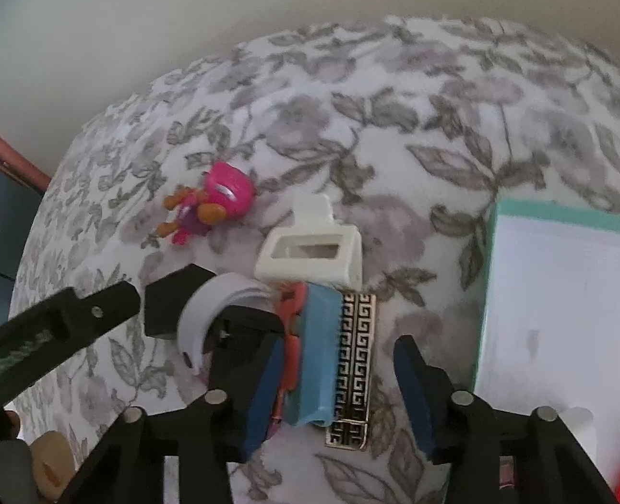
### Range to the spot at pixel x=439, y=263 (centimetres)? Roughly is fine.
15 centimetres

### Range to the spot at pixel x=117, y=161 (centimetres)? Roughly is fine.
34 centimetres

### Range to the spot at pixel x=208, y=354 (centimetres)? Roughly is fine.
14 centimetres

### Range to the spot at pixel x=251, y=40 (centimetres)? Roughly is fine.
34 centimetres

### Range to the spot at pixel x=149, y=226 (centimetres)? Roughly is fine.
25 centimetres

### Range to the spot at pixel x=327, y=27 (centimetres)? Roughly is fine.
28 centimetres

